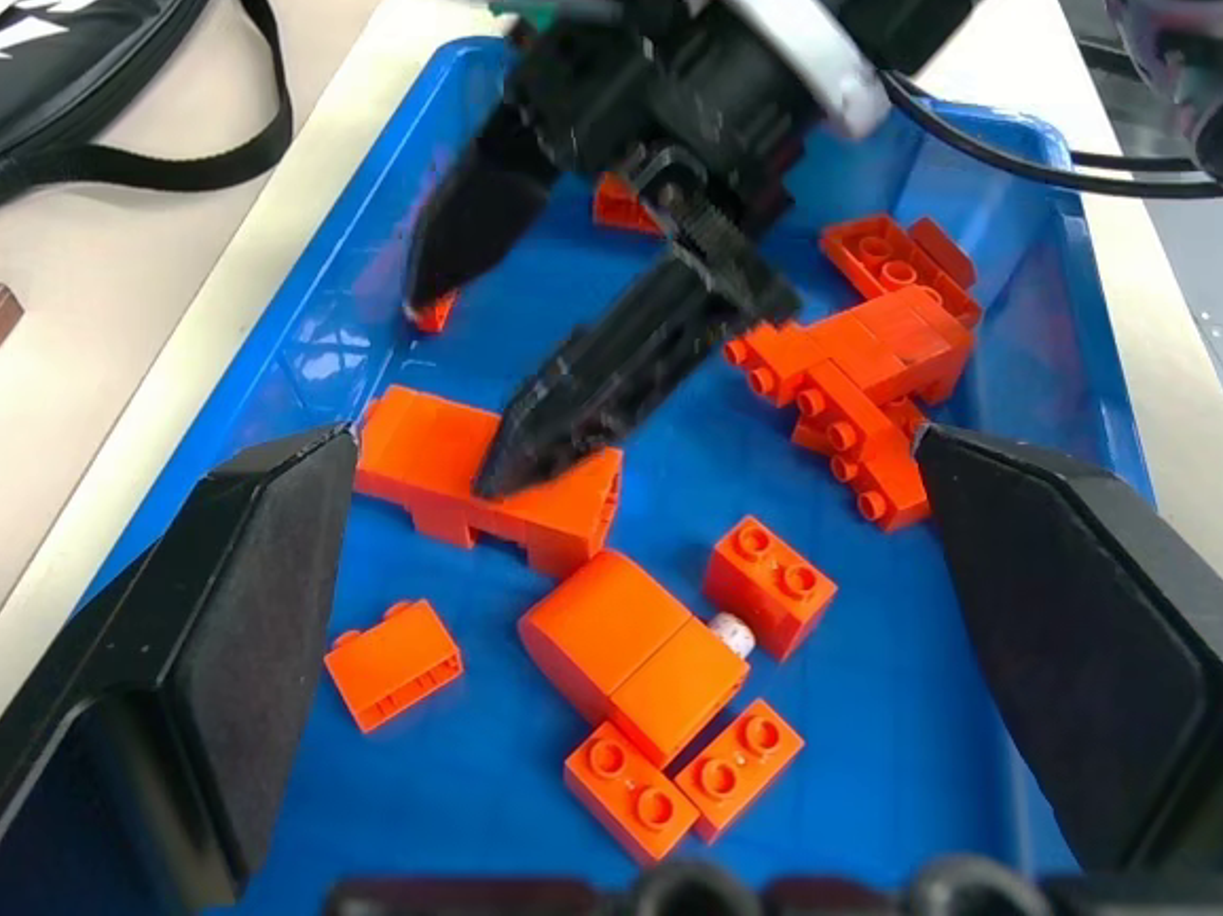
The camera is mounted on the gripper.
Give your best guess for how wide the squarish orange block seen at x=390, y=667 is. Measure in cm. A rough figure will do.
3 centimeters, roughly.
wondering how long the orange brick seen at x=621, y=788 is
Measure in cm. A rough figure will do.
I'd put the orange brick seen at x=621, y=788 at 3 centimeters.
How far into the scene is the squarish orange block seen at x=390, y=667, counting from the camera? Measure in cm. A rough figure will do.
20 centimeters from the camera.
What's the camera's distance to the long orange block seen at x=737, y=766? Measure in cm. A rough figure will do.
Maybe 19 centimeters.
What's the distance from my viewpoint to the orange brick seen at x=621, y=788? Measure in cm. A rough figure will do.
The depth is 18 centimeters.
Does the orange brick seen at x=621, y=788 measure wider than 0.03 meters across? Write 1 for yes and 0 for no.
0
